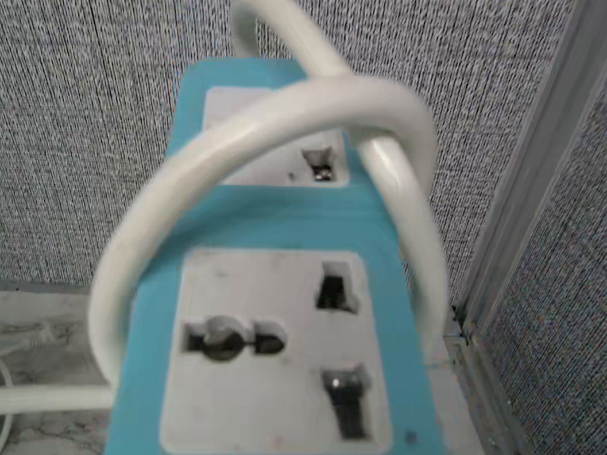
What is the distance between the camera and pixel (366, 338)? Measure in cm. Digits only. 6.5
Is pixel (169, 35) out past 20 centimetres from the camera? yes
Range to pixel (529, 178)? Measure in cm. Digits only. 43.9
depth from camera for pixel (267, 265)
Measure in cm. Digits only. 7.2
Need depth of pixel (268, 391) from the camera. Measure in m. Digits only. 0.058
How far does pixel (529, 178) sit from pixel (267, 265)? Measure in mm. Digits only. 444
